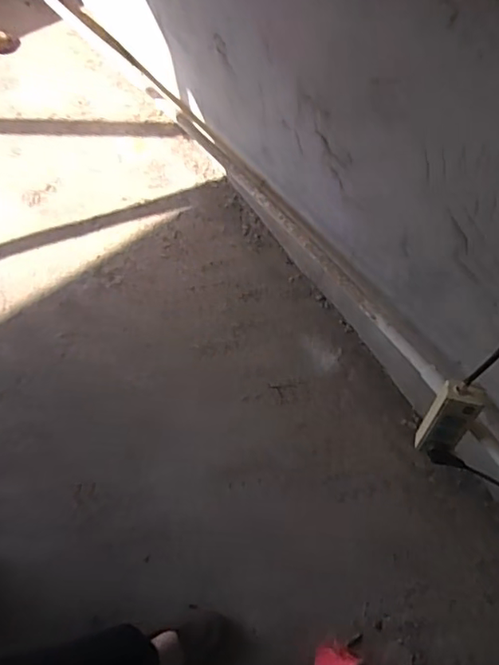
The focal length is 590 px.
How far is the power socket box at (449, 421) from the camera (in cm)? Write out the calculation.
Edges: (465, 385), (425, 453)
True span ≈ 12.0 cm
Span in pixels = √((465 - 425)² + (453 - 385)²) = 79 px
Depth = focal length × true span / span in pixels = 590 × 12.0 / 79 = 89.6 cm
